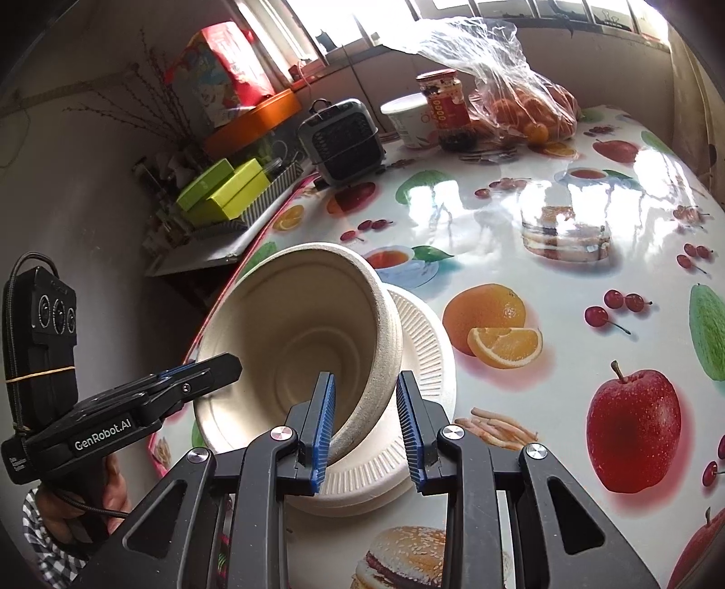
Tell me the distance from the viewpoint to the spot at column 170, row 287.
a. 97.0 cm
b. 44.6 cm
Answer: a. 97.0 cm
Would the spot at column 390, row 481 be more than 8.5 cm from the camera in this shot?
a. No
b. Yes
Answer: b. Yes
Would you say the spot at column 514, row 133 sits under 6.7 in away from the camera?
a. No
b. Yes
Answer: a. No
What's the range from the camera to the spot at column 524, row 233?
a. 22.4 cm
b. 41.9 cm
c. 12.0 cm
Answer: a. 22.4 cm
